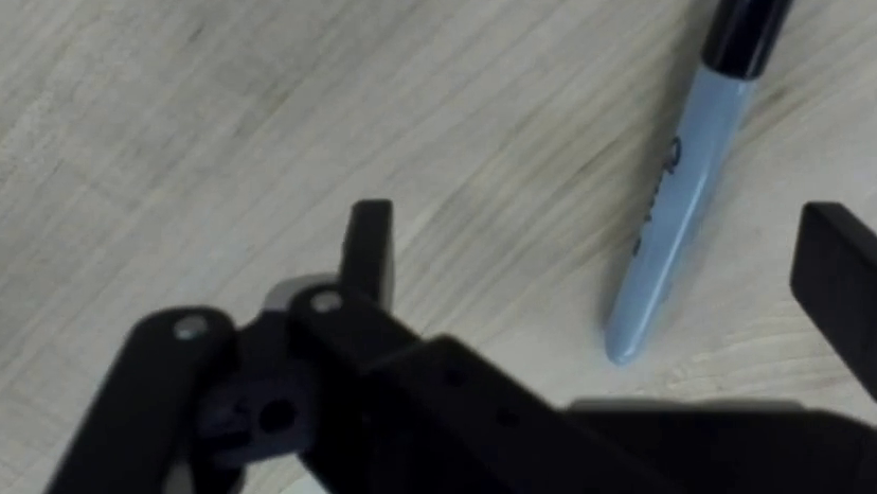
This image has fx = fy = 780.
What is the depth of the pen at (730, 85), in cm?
15.1
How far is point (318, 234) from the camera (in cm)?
19.3
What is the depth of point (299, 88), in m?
0.172
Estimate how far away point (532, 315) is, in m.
0.204
